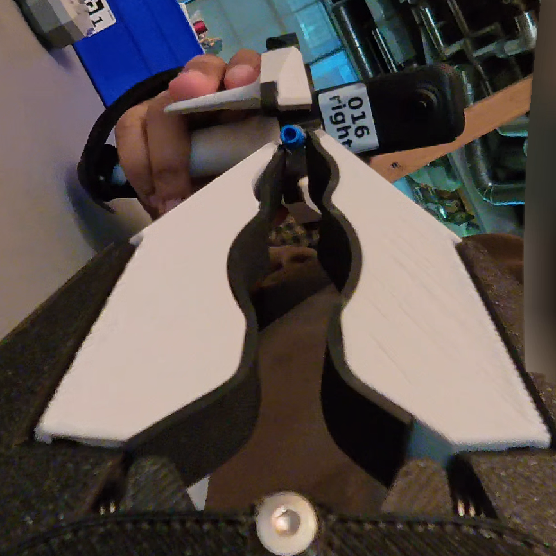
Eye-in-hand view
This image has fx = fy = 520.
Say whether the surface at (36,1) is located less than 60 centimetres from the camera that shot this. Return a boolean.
True
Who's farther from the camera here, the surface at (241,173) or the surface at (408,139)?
The surface at (408,139)
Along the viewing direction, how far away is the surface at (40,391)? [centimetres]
7.4 centimetres
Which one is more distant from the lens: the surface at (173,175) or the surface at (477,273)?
The surface at (173,175)
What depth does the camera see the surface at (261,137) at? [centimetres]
23.1 centimetres
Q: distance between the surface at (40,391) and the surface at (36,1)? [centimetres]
36.3 centimetres
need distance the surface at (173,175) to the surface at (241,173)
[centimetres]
14.9 centimetres
